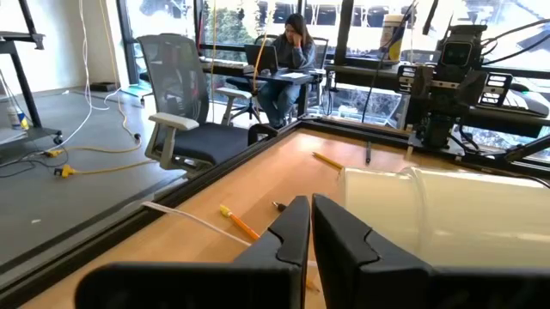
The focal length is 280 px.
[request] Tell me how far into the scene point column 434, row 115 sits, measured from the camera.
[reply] Roughly 67.2 cm
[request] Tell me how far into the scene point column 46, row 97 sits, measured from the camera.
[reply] Roughly 397.6 cm
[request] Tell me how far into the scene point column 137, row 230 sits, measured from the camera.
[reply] Roughly 38.3 cm
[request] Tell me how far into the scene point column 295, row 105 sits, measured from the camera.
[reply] Roughly 262.6 cm
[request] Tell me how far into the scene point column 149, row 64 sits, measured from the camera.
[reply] Roughly 149.0 cm
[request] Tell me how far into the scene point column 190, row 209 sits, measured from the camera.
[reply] Roughly 43.6 cm
